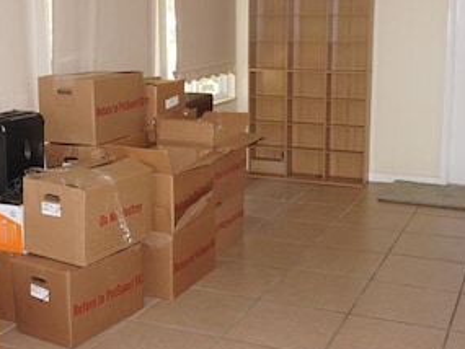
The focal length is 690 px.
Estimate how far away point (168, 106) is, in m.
4.037
